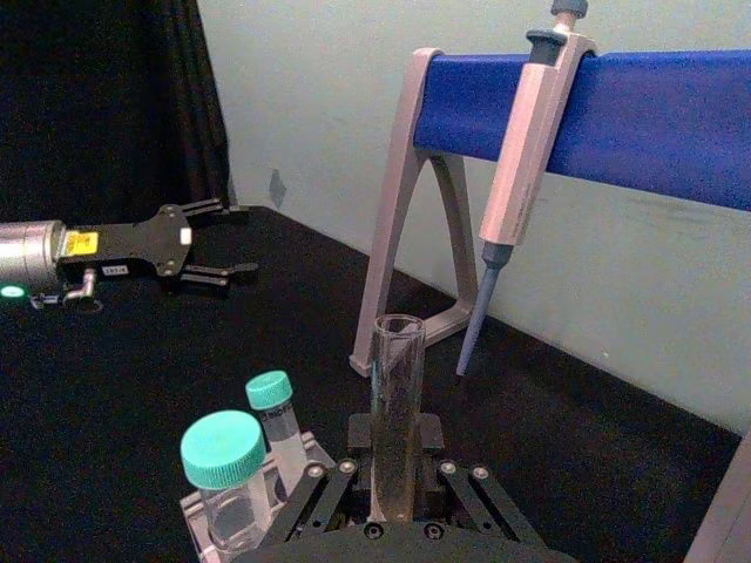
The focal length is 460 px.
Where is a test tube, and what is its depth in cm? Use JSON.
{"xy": [394, 434], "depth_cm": 14.2}
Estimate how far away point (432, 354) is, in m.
0.453
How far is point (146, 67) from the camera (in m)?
0.854
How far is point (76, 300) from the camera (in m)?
0.346
